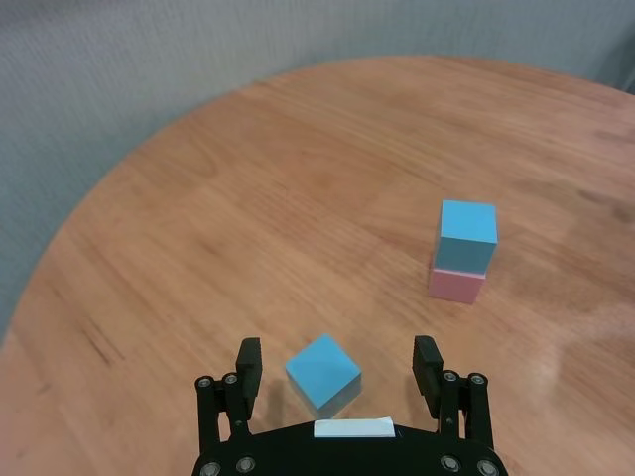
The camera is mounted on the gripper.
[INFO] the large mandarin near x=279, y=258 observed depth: Not visible
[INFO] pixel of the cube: x=323, y=371
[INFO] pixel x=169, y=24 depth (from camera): 15 in
